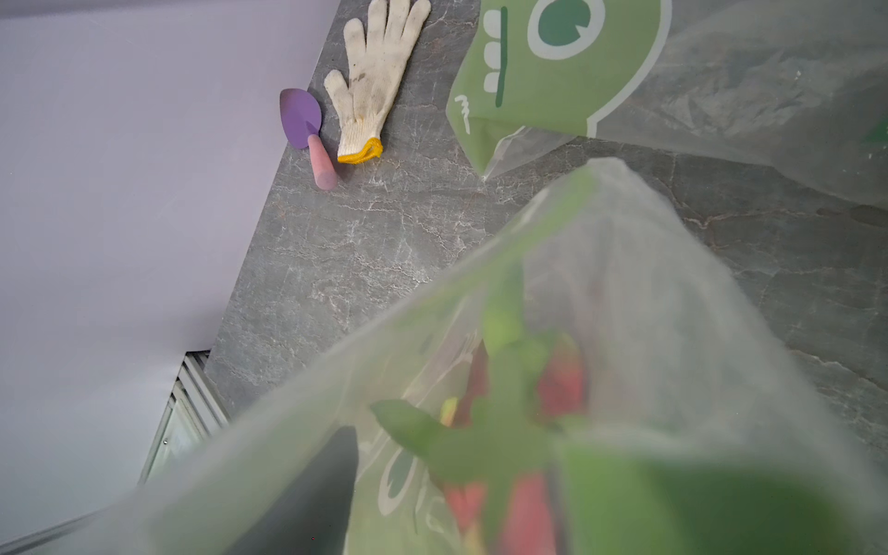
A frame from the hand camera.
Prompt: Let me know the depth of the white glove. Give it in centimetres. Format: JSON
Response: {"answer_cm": 39.2}

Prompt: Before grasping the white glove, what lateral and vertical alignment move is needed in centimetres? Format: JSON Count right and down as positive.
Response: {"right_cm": -8.7, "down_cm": -13.9}

